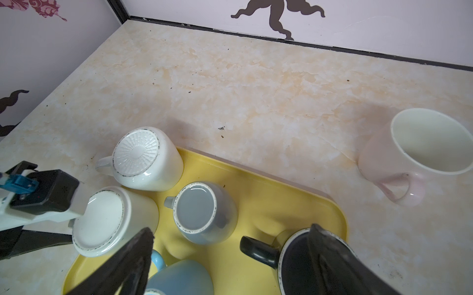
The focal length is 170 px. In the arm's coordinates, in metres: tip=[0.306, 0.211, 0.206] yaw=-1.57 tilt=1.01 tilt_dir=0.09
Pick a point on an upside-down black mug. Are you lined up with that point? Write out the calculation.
Upside-down black mug: pixel (297, 261)
Spot straight below the gripper: (244, 243)
Error right in the image ~ 0.053 m
Error up in the image ~ -0.014 m
Image right, in the arm's axes = (cos(yaw), sin(yaw)) = (cos(-1.57), sin(-1.57)) = (0.001, -1.000)
Image up, in the arm's axes = (-sin(yaw), cos(yaw)) = (1.000, 0.001)
Move = error right * image right + error up * image up = 0.053 * (0.001, -1.000) + (-0.014) * (1.000, 0.001) = (-0.014, -0.053) m
Target = tip + move = (0.306, 0.211) + (-0.014, -0.053) = (0.292, 0.158) m
Distance to move = sqrt((-0.014)**2 + (-0.053)**2) = 0.055 m
Lined up (within 0.02 m)? 0.055 >= 0.02, so no
